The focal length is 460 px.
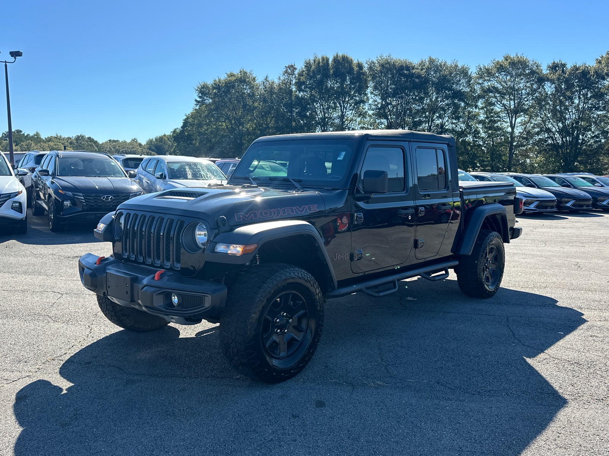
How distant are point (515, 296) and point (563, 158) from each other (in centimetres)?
4021

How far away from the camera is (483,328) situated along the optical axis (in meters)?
4.80

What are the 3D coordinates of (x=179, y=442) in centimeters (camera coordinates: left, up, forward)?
(74, -127, 273)

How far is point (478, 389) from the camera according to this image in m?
3.47

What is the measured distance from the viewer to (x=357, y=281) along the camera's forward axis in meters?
4.33

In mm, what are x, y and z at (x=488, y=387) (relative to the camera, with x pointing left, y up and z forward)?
(-1401, -1218, 3498)

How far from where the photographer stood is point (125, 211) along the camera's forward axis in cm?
390

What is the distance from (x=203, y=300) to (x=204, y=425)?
2.59ft

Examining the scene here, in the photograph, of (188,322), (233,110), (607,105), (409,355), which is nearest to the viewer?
(188,322)

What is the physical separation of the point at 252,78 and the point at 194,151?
1209cm

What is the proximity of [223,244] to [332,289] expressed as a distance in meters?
1.20

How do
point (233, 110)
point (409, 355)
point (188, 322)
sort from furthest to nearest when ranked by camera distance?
1. point (233, 110)
2. point (409, 355)
3. point (188, 322)

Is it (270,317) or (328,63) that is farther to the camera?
(328,63)

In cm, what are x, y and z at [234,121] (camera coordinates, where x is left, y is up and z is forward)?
(743, 1140, 4891)

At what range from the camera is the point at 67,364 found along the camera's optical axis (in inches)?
148

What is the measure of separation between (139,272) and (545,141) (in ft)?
144

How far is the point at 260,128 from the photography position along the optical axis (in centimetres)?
4719

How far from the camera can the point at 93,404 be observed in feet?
10.3

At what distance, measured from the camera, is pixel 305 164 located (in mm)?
4492

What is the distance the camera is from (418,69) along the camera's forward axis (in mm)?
40938

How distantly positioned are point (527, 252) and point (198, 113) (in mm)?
48524

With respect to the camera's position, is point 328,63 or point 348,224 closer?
point 348,224
